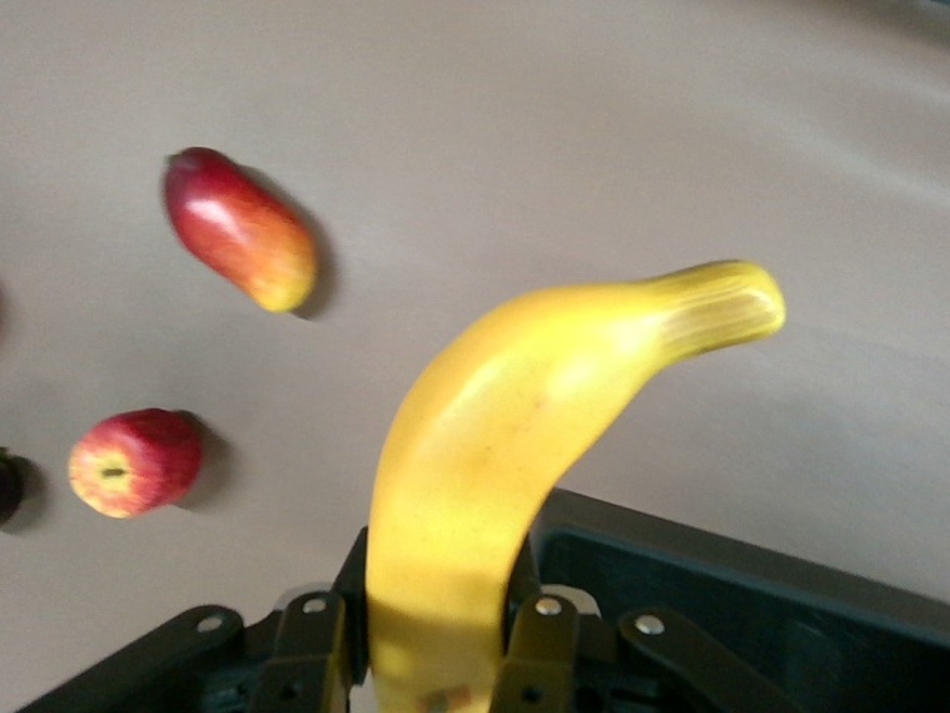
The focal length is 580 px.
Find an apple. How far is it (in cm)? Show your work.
Location: (132, 459)
Endpoints: (119, 414), (154, 509)
Size in pixels = sqrt((154 - 119)^2 + (509 - 414)^2) = 101 px
Actual size: about 6.5 cm
Depth = focal length * actual size / size in pixels = 580 * 6.5 / 101 = 37.3 cm
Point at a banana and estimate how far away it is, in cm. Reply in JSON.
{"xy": [506, 431], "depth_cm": 11.8}
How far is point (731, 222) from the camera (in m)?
0.374
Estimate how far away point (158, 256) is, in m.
0.412
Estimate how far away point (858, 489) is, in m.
0.380
